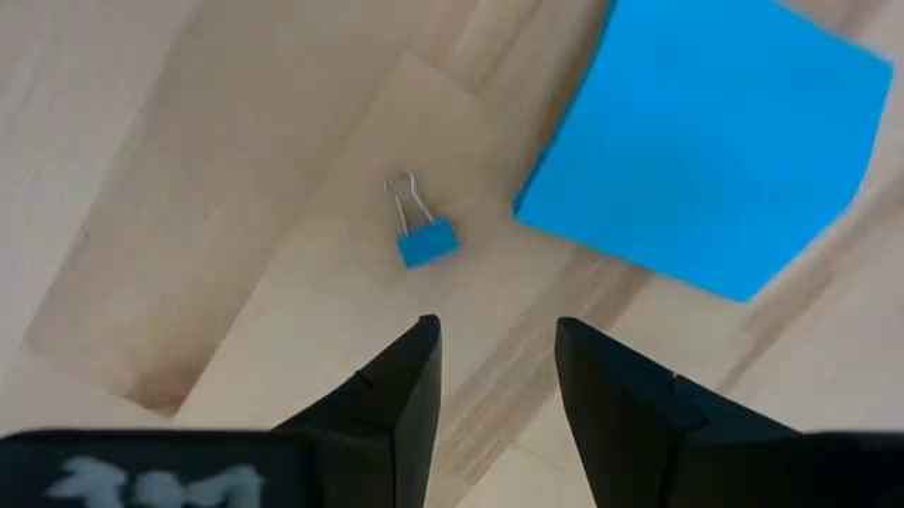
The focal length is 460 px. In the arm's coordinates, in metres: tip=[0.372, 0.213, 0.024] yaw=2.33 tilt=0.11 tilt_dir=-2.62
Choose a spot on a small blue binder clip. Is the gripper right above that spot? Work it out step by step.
Small blue binder clip: pixel (423, 242)
Going straight down, the gripper lands at: (487, 297)
Error right in the picture ~ -0.018 m
Error up in the picture ~ 0.017 m
Picture right, in the arm's axes = (cos(yaw), sin(yaw)) = (cos(2.33), sin(2.33)) = (-0.688, 0.725)
Picture up, in the arm's axes = (-sin(yaw), cos(yaw)) = (-0.725, -0.688)
Move = error right * picture right + error up * picture up = -0.018 * (-0.688, 0.725) + 0.017 * (-0.725, -0.688) = (0.000, -0.025) m
Target = tip + move = (0.372, 0.213) + (0.000, -0.025) = (0.372, 0.188) m
Distance to move = sqrt(0.000**2 + (-0.025)**2) = 0.025 m
Lined up (within 0.02 m)? 0.025 >= 0.02, so no
